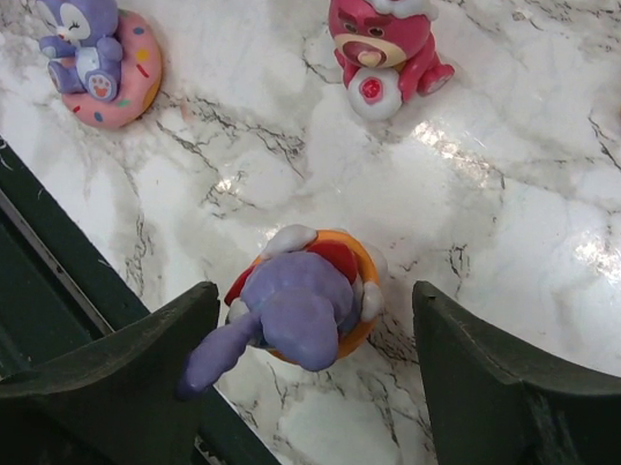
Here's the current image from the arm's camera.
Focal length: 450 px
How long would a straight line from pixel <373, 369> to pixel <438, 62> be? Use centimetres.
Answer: 13.0 cm
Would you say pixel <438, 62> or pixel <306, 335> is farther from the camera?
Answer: pixel <438, 62>
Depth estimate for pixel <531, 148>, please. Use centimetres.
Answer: 17.5 cm
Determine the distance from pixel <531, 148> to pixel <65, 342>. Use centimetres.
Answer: 26.0 cm
